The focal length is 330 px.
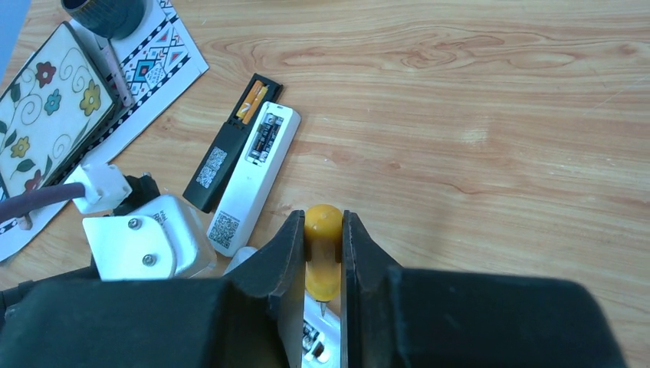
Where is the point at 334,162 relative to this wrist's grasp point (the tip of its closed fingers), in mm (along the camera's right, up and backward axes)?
(18, 36, -151)

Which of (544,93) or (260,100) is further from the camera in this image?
(260,100)

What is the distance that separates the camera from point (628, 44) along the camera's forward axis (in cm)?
23.5

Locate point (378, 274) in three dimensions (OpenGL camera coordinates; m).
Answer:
(0.014, -0.022, -0.079)

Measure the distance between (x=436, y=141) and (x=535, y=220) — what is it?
0.092 metres

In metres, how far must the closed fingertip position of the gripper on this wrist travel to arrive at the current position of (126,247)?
0.086

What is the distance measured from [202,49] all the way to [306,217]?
34.5 centimetres

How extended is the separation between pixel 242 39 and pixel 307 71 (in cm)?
10.2

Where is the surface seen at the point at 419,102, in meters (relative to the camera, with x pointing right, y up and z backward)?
(0.084, 0.069, -0.283)

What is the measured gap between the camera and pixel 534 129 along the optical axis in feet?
0.806

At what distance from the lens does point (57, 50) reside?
0.481m

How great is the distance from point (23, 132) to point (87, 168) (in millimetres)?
471

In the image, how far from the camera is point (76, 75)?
1.494 ft

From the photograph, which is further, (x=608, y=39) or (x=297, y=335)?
(x=608, y=39)

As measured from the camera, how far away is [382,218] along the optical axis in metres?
0.274

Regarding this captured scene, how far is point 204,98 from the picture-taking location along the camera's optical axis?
37.7 centimetres

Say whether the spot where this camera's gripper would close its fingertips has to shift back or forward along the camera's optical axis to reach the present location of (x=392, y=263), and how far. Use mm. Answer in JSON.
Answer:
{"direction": "back", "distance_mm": 61}

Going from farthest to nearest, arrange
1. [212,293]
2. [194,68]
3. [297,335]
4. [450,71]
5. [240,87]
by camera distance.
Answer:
[194,68] → [240,87] → [450,71] → [297,335] → [212,293]

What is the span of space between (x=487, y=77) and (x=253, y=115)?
0.214 meters

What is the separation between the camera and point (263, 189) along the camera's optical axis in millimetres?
305

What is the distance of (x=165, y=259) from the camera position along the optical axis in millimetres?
152

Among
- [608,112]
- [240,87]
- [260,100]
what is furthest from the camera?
[240,87]

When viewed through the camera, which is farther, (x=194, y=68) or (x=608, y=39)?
(x=194, y=68)

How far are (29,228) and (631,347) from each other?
0.631m

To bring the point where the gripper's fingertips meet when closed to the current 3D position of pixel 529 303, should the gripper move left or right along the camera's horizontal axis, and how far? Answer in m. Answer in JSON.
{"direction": "right", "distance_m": 0.026}

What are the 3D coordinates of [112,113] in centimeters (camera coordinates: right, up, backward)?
(-27.5, 9.0, -42.9)

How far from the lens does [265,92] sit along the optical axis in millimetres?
332
